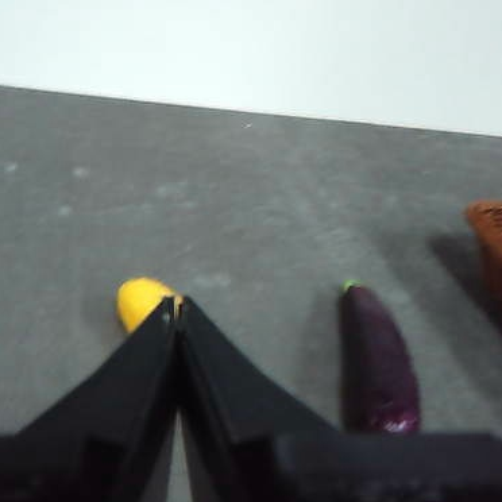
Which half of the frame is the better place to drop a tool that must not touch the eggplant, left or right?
Left
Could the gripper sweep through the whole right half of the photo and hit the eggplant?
Yes
